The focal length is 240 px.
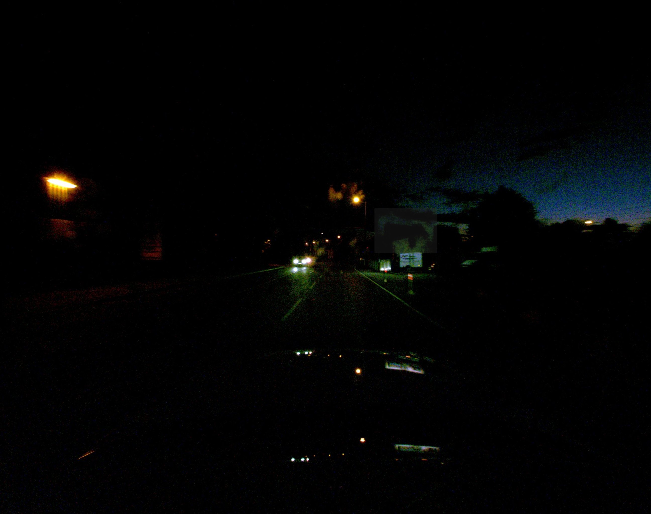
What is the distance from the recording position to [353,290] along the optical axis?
11352 mm

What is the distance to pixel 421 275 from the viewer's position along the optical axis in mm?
20389

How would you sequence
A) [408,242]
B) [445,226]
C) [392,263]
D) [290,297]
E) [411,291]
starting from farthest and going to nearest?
[445,226], [392,263], [408,242], [411,291], [290,297]

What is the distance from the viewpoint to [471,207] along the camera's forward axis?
87.0ft

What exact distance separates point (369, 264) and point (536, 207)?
60.9 feet

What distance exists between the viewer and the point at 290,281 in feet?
50.1

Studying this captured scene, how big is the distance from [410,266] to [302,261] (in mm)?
20897

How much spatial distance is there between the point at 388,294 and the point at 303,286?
465 centimetres

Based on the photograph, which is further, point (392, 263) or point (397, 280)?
point (392, 263)

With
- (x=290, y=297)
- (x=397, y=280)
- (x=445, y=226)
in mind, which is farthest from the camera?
(x=445, y=226)

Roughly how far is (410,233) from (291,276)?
1165 cm

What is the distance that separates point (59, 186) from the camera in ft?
30.4

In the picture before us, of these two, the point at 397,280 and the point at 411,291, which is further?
the point at 397,280

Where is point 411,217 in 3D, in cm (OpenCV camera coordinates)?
(755, -351, 2262)

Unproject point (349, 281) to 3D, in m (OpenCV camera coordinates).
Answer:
(1.20, 1.60, 14.98)

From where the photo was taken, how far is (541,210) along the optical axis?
2406 cm

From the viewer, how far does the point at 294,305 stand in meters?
7.75

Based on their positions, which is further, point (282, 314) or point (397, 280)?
point (397, 280)

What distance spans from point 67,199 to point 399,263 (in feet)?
121

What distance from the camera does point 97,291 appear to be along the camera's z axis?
9.38m

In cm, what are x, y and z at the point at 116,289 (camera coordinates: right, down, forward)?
(-890, 140, 1016)

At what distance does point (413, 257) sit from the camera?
2481cm

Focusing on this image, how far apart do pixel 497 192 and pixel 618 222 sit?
23.2m
